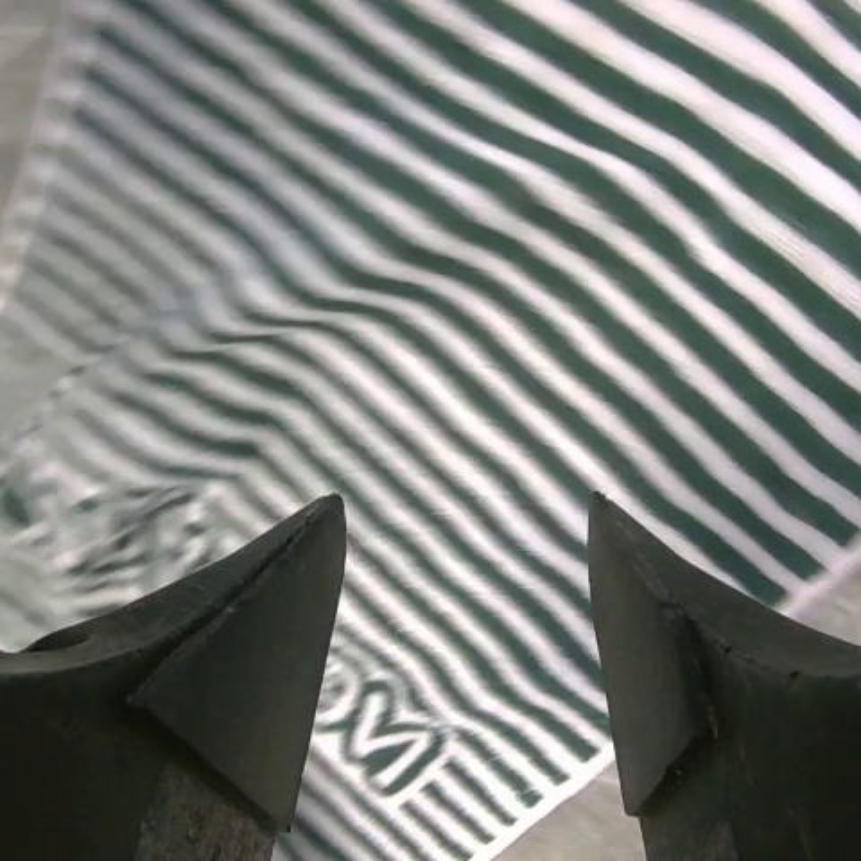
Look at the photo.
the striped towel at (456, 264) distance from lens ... 24.0 centimeters
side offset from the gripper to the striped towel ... 0.6 centimeters to the left
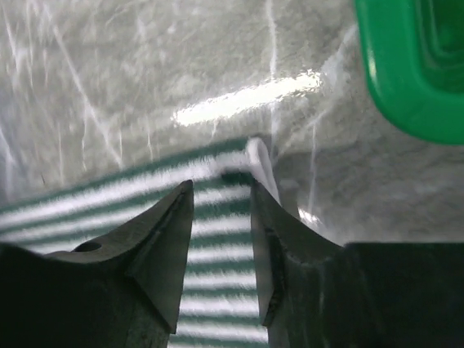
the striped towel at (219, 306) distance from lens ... 19.4 centimeters
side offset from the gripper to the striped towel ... 0.2 centimeters to the left
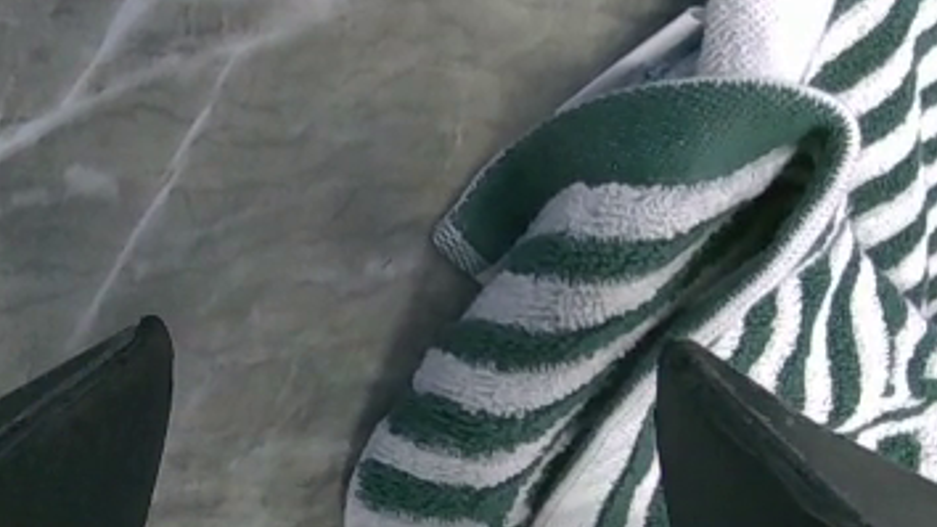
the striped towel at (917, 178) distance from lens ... 25.8 centimeters
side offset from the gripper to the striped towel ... 12.1 centimeters to the right
